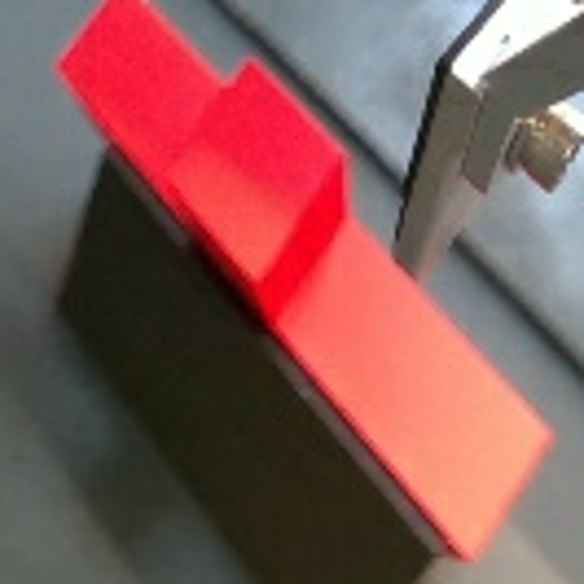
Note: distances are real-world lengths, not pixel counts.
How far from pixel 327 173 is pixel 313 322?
3.8cm

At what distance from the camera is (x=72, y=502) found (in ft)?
0.597

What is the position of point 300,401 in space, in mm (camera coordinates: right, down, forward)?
(2, 20, 175)

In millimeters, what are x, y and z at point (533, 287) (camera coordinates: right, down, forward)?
(128, -3, 383)

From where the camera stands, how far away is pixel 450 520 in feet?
0.555

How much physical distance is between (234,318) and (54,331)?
6.8cm

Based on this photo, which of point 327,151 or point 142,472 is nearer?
point 327,151

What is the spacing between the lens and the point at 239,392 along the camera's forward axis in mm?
185

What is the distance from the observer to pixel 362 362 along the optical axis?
0.584ft

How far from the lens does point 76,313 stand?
0.213 m

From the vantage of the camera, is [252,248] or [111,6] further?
[111,6]

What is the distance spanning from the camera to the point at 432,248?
0.412 feet

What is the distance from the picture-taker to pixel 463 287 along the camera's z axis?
37.2cm

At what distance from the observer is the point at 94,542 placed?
0.588ft

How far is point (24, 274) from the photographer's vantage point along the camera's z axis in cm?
21.9

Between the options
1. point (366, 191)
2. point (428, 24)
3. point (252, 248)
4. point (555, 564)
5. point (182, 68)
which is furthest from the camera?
point (428, 24)

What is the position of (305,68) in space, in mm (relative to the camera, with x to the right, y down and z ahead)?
(8, -104, 422)

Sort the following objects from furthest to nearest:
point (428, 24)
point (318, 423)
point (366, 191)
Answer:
point (428, 24)
point (366, 191)
point (318, 423)

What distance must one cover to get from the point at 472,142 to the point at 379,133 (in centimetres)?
30.6

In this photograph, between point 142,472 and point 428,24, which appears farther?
point 428,24

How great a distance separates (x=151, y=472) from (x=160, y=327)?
0.107ft

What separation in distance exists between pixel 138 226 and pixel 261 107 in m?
0.053

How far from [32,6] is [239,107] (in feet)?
0.707
